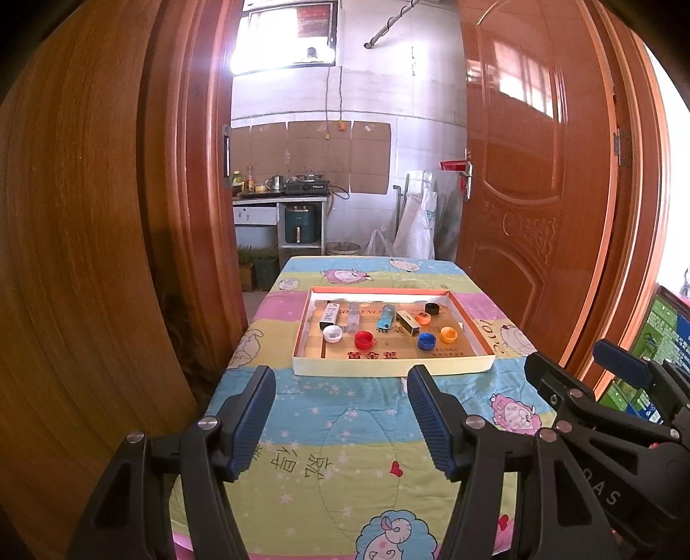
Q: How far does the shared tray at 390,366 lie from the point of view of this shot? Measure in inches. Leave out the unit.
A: 13.6
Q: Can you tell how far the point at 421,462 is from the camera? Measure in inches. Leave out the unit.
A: 9.2
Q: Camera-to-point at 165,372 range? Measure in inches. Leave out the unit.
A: 9.1
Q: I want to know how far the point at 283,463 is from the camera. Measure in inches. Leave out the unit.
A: 9.1
